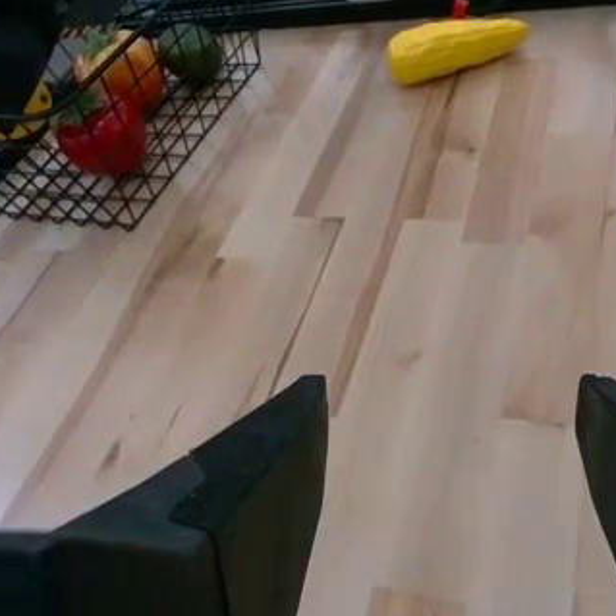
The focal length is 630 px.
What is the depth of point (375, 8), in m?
0.622
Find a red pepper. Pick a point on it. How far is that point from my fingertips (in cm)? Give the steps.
Where the fingertips would meet: pixel (455, 401), depth ≈ 11.0 cm
Red pepper: pixel (103, 141), depth ≈ 50.3 cm
Ahead = object depth - fingertip depth = 50.3 - 11.0 = 39.3 cm
Right of the fingertips ≈ -24.8 cm
Down from the fingertips ≈ -14.0 cm
Total distance = sqrt(ahead^2 + right^2 + down^2) = sqrt(39.3^2 + (-24.8)^2 + (-14.0)^2) = 48.5 cm
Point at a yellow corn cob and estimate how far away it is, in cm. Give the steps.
Pixel: (441, 47)
Opposite edges: (389, 62), (525, 23)
Size in the image = sqrt((525 - 389)^2 + (62 - 23)^2) = 141 px
Actual size ≈ 12.0 cm
Distance from the camera = focal length * actual size / size in the image = 630 * 12.0 / 141 = 53.6 cm
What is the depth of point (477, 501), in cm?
30.1
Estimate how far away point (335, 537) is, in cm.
30.4
